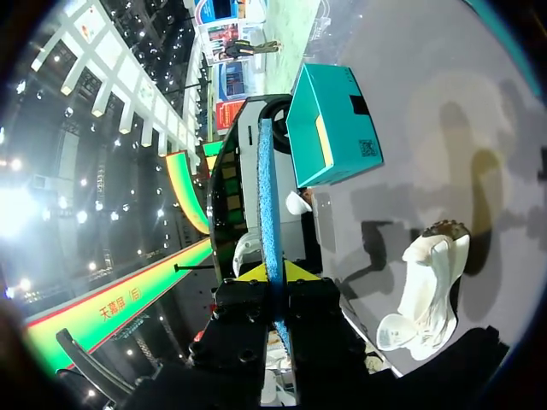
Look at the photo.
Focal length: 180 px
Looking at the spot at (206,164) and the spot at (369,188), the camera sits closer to the spot at (369,188).
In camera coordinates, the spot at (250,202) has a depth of 261 centimeters.
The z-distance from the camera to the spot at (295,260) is 271 centimeters.
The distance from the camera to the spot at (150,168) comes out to 570 centimeters.
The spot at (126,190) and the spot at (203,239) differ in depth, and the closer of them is the spot at (126,190).
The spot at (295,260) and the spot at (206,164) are 552 centimeters apart.
